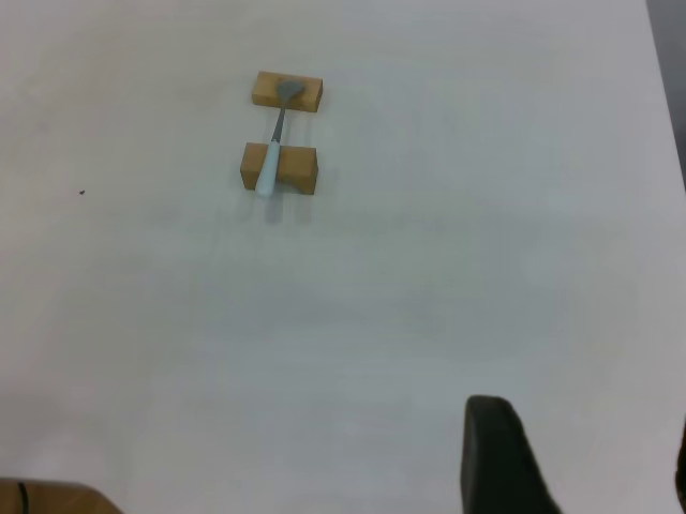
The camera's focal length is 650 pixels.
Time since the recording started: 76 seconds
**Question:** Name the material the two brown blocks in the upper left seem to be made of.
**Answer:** Wood

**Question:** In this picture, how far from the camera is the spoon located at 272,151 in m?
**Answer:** 0.547 m

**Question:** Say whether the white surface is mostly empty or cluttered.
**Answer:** Mostly empty

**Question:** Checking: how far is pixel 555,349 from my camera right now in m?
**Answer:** 0.489 m

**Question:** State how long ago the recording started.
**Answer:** The recording started 76 seconds ago.

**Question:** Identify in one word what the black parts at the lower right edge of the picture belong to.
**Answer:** Gripper

